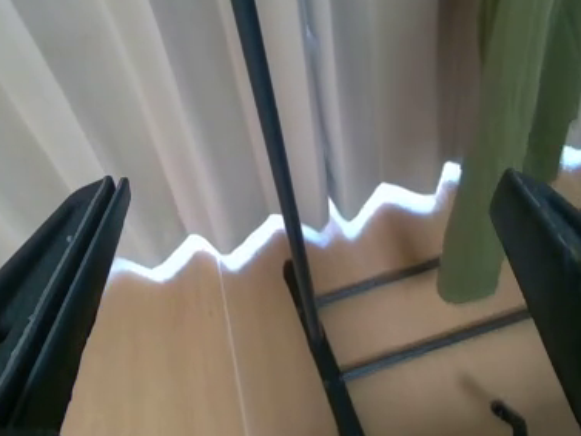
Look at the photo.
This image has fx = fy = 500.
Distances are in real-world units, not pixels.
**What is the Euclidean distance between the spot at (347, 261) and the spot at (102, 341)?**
About 54.5 cm.

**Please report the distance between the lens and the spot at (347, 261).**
About 107.8 cm.

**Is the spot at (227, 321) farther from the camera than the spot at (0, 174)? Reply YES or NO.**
YES.

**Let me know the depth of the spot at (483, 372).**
About 89.9 cm.

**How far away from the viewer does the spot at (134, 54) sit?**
About 68.6 cm.

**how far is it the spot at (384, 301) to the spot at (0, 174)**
About 73.2 cm.

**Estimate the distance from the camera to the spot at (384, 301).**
About 100.7 cm.

